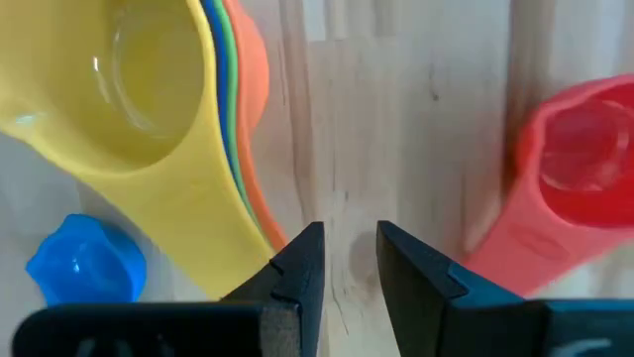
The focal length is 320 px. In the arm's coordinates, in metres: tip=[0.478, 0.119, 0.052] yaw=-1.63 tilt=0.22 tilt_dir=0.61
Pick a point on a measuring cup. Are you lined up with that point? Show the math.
Measuring cup: at (565, 222)
Spot straight below the gripper: (358, 197)
Gap right in the picture ≈ 0.081 m
Gap up in the picture ≈ -0.001 m
Picture right, in the arm's axes = (cos(yaw), sin(yaw)) = (cos(-1.63), sin(-1.63)) = (-0.059, -0.998)
Picture up, in the arm's axes = (-sin(yaw), cos(yaw)) = (0.998, -0.059)
Move = gap right · picture right + gap up · picture up = 0.081 · (-0.059, -0.998) + (-0.001) · (0.998, -0.059) = (-0.006, -0.081) m
Target = tip + move = (0.478, 0.119) + (-0.006, -0.081) = (0.472, 0.038) m
Distance to move = √((-0.006)² + (-0.081)²) = 0.081 m
Lined up (within 0.02 m)? 0.081 ≥ 0.02, so no
